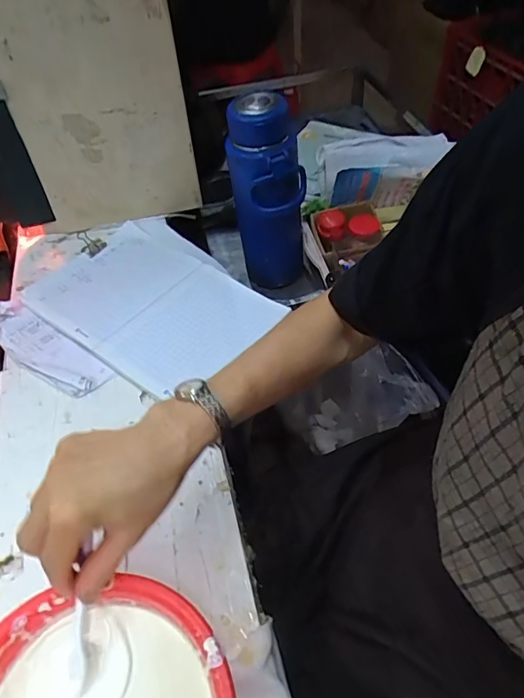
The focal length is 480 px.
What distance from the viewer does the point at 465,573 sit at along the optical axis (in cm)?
30.9

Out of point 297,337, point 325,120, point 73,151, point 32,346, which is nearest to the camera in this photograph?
point 297,337

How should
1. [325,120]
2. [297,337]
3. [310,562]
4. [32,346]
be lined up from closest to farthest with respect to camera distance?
[297,337]
[310,562]
[32,346]
[325,120]

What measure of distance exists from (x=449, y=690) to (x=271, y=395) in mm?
288

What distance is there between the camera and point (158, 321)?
617 millimetres

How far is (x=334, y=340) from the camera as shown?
42.8 centimetres

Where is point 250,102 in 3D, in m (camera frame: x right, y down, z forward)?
(-0.015, -0.317, 0.614)

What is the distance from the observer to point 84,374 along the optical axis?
565 millimetres

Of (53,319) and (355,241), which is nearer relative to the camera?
(53,319)

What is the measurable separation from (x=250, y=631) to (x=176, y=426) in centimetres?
19.1

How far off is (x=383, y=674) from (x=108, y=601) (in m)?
0.25

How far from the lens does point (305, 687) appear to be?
434 millimetres

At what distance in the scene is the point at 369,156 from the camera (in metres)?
0.76

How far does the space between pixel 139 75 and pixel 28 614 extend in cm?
67.6

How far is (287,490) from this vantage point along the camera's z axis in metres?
0.54

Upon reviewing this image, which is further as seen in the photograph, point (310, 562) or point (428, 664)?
point (310, 562)

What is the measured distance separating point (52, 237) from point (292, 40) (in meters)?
2.25

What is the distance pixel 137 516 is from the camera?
0.32m

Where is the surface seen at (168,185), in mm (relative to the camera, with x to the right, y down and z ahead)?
(-144, -252, 734)

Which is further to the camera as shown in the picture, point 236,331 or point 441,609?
point 236,331

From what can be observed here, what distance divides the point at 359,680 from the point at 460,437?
27.4 cm

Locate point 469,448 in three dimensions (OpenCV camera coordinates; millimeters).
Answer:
(127, 61, 292)

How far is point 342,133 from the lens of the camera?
1.09 metres
